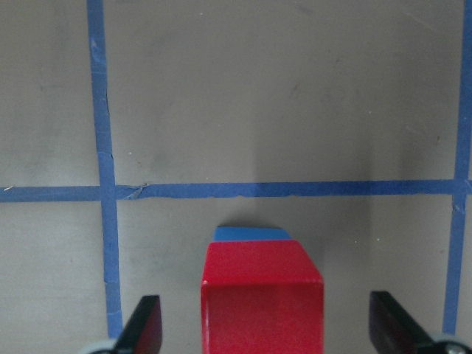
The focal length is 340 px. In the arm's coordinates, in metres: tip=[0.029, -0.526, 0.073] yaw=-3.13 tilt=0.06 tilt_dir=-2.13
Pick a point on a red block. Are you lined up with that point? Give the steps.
Red block: at (262, 302)
Going straight down, the gripper lands at: (262, 300)
Gap right in the picture ~ -0.001 m
Gap up in the picture ~ 0.007 m
Picture right, in the arm's axes = (cos(yaw), sin(yaw)) = (cos(-3.13), sin(-3.13)) = (-1.000, -0.012)
Picture up, in the arm's axes = (-sin(yaw), cos(yaw)) = (0.012, -1.000)
Move = gap right * picture right + gap up * picture up = -0.001 * (-1.000, -0.012) + 0.007 * (0.012, -1.000) = (0.001, -0.007) m
Goal = tip + move = (0.029, -0.526) + (0.001, -0.007) = (0.030, -0.533) m
Length of the move = sqrt(0.001**2 + (-0.007)**2) = 0.007 m
Lined up (within 0.02 m)? 0.007 < 0.02, so yes
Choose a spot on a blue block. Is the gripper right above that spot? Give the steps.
Blue block: at (251, 234)
Going straight down, the gripper lands at: (262, 300)
Gap right in the picture ~ -0.001 m
Gap up in the picture ~ 0.018 m
Picture right, in the arm's axes = (cos(yaw), sin(yaw)) = (cos(-3.13), sin(-3.13)) = (-1.000, -0.012)
Picture up, in the arm's axes = (-sin(yaw), cos(yaw)) = (0.012, -1.000)
Move = gap right * picture right + gap up * picture up = -0.001 * (-1.000, -0.012) + 0.018 * (0.012, -1.000) = (0.001, -0.018) m
Goal = tip + move = (0.029, -0.526) + (0.001, -0.018) = (0.030, -0.544) m
Length of the move = sqrt(0.001**2 + (-0.018)**2) = 0.018 m
Lined up (within 0.02 m)? 0.018 < 0.02, so yes
